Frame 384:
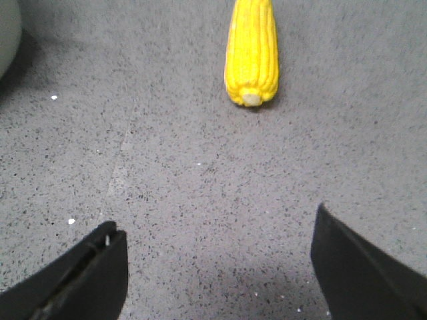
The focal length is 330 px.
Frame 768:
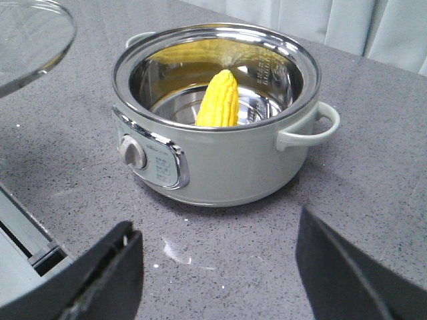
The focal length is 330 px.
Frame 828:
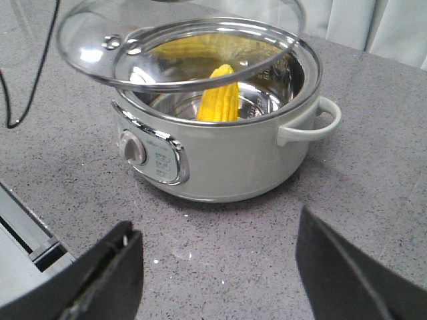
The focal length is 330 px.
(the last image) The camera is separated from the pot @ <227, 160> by 12.7 in.
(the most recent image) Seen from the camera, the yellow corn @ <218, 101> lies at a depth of 15.4 in.
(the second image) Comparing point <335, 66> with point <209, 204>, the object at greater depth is point <335, 66>.
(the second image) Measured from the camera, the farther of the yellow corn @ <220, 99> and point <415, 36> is point <415, 36>.
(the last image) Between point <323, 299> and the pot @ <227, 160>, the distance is 9.2 in.
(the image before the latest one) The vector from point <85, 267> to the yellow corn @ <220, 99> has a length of 13.3 in.
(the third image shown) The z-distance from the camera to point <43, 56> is 25.6 in.
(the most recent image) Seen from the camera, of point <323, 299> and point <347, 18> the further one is point <347, 18>.
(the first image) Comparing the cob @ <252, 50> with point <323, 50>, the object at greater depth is point <323, 50>.
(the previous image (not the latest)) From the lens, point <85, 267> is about 3.2 in away.
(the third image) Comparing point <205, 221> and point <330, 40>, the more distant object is point <330, 40>.
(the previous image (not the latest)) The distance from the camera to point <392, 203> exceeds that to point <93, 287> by 12.9 in.
